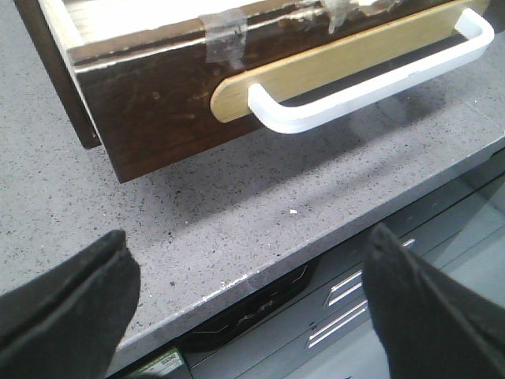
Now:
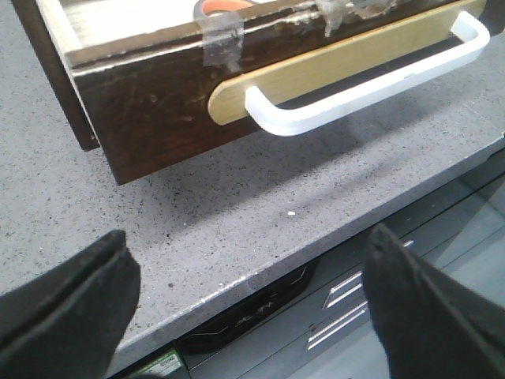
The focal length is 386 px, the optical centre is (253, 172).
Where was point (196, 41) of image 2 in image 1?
[199, 37]
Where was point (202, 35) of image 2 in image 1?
[205, 32]
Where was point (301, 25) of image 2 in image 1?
[304, 22]
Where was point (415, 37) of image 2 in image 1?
[419, 34]
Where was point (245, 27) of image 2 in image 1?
[248, 23]
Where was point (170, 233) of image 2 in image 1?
[171, 231]
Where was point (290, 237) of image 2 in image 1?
[292, 235]
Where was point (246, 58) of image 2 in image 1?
[249, 54]
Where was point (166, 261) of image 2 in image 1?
[168, 260]
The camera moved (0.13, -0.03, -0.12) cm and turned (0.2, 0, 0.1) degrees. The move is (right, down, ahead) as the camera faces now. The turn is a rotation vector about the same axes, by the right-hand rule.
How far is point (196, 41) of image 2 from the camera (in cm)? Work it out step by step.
Match in image 1: (199, 37)
Lens distortion: small
Without the rotation = (199, 37) rotated by (-0.2, 0, -0.1) degrees = (199, 39)
Disparity in x = 199 − 196 = 3 px, too small to triangulate
Depth ≈ 16.6 cm
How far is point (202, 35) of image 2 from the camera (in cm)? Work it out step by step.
Match in image 1: (205, 32)
Lens distortion: small
Without the rotation = (205, 32) rotated by (-0.2, 0, -0.1) degrees = (205, 34)
Disparity in x = 205 − 202 = 3 px, too small to triangulate
Depth ≈ 16.6 cm
